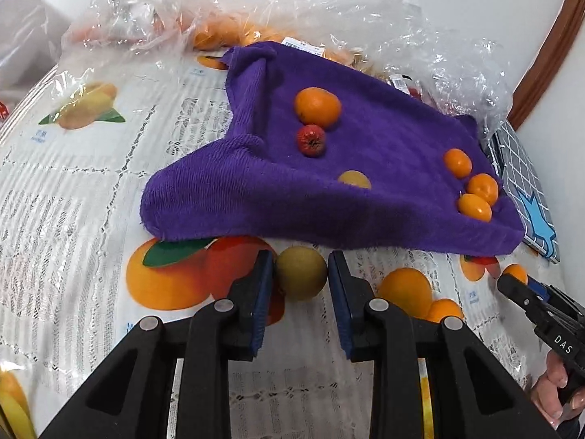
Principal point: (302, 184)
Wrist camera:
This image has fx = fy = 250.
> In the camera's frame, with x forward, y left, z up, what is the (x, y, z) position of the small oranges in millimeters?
(243, -203, 13)
